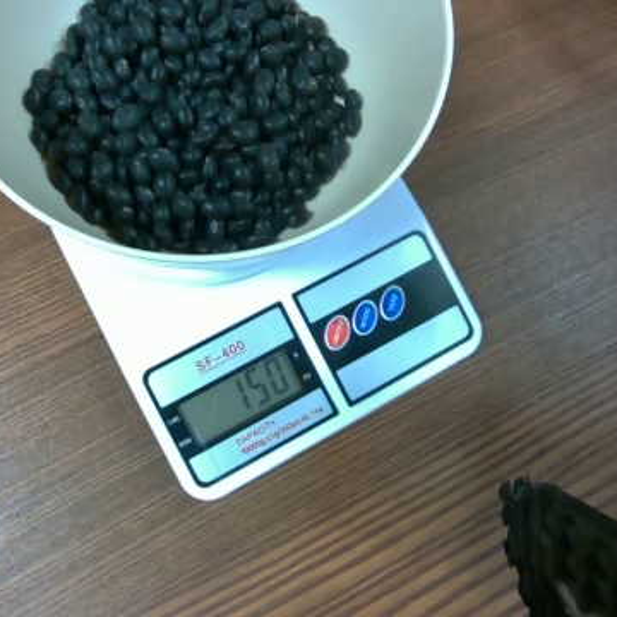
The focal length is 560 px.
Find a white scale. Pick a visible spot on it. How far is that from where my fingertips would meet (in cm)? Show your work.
Where the fingertips would meet: at (257, 506), depth ~ 9.5 cm
White scale: at (263, 357), depth ~ 24.2 cm
Forward = object depth - fingertip depth = 24.2 - 9.5 = 14.7 cm
Right of the fingertips ~ 0.1 cm
Down from the fingertips ~ -1.3 cm
Distance = sqrt(forward**2 + right**2 + down**2) = sqrt(14.7**2 + 0.1**2 + (-1.3)**2) = 14.8 cm
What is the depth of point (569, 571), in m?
0.082
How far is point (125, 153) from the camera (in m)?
0.213
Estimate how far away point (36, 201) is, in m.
0.187
